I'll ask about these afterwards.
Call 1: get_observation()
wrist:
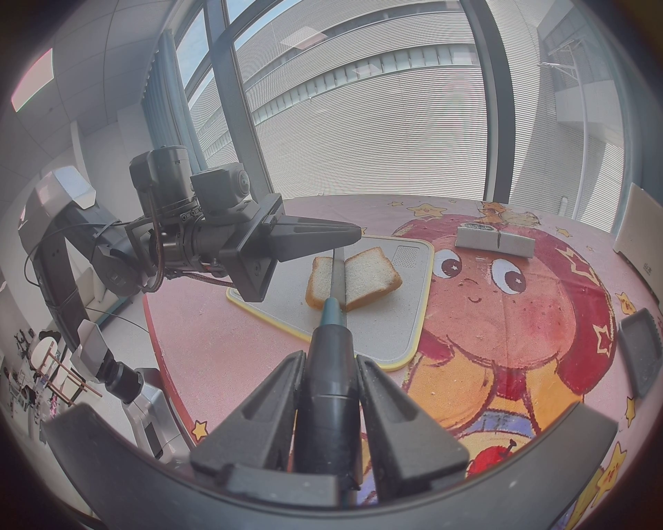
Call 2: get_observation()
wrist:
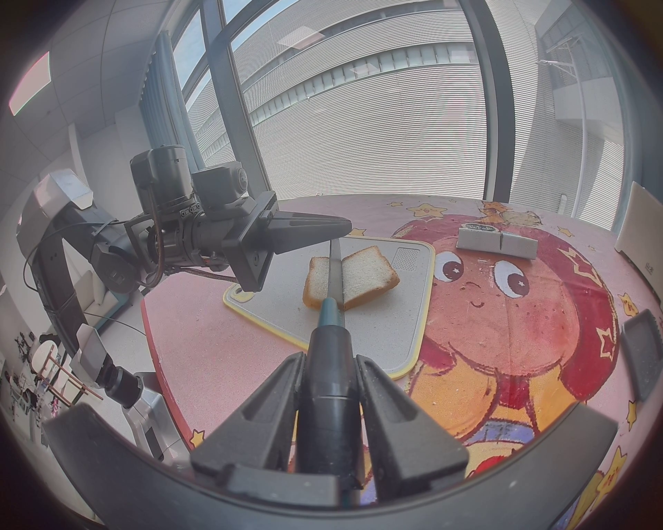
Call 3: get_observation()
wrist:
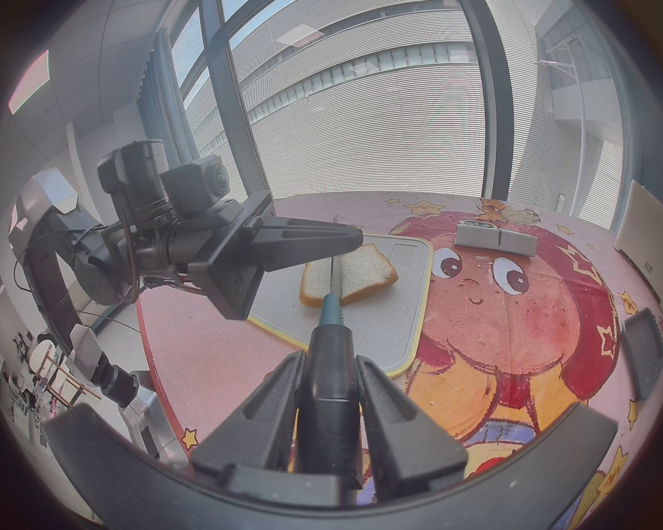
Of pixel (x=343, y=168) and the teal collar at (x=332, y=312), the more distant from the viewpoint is pixel (x=343, y=168).
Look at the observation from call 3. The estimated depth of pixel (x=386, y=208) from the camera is 36.5 cm.
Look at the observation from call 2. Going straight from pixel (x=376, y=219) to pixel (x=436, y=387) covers 30.4 cm.
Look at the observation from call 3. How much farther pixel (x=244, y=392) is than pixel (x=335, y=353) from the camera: 5.0 cm.
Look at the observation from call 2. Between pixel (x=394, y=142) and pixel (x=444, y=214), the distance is 61.8 cm.
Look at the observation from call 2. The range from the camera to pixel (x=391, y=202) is 41.6 cm.
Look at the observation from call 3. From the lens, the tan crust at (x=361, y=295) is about 17.2 cm away.
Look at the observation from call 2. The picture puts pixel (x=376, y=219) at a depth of 34.8 cm.
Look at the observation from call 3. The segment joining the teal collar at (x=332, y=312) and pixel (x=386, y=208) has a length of 33.0 cm.
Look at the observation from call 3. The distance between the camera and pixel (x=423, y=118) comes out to 57.5 cm.
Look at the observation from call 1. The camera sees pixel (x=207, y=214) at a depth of 12.5 cm.
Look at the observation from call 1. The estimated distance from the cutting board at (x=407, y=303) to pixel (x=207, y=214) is 19.7 cm.
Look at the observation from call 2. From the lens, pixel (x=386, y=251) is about 24.7 cm away.
